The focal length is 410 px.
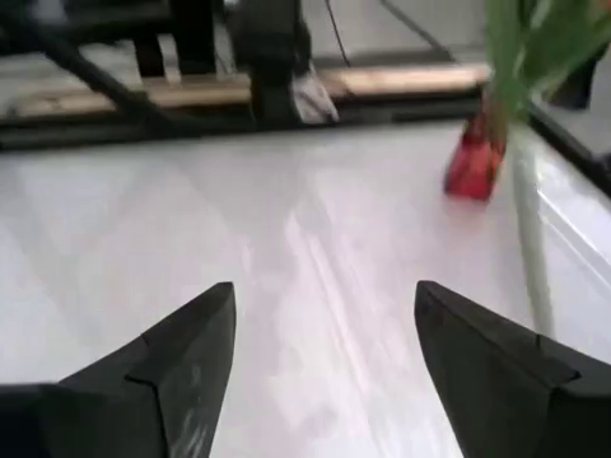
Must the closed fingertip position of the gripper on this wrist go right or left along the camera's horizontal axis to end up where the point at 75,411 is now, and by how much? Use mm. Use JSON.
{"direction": "left", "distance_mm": 28}

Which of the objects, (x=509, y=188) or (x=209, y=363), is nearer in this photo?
(x=209, y=363)

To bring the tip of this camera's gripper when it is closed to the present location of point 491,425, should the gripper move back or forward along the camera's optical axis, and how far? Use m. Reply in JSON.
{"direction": "back", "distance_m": 0.035}

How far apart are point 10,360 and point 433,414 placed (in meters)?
0.317

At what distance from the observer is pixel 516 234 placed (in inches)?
17.13

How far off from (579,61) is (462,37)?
3.357 meters

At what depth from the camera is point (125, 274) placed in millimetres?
364

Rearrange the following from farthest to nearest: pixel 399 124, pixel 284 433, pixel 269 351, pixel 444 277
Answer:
pixel 399 124 → pixel 444 277 → pixel 269 351 → pixel 284 433

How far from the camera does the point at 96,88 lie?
17.88 inches

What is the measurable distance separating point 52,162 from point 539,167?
59.7cm

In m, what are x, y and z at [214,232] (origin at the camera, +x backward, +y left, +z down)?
(-0.410, 0.092, 0.003)

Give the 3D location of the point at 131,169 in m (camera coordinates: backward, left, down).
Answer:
(-0.474, 0.205, -0.070)

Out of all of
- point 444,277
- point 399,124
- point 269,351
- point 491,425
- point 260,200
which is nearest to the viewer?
point 491,425

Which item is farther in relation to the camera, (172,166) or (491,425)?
(172,166)

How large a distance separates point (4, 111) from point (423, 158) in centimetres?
55.0

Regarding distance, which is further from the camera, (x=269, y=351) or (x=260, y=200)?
(x=260, y=200)

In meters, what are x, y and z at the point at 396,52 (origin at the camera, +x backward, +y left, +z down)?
(-2.963, -0.647, -1.260)

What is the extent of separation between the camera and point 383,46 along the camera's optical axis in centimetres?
305.7

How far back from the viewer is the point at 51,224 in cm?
40.2

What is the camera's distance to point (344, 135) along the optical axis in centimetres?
55.1

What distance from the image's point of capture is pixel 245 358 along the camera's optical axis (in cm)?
31.6

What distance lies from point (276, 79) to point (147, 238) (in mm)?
252

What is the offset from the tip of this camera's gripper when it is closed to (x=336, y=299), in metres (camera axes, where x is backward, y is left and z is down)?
(-0.252, -0.021, 0.043)

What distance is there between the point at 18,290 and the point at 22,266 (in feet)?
0.095

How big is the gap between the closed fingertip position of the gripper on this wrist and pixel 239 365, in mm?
226

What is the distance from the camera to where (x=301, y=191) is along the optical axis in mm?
464

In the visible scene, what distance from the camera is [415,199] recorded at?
0.467 m
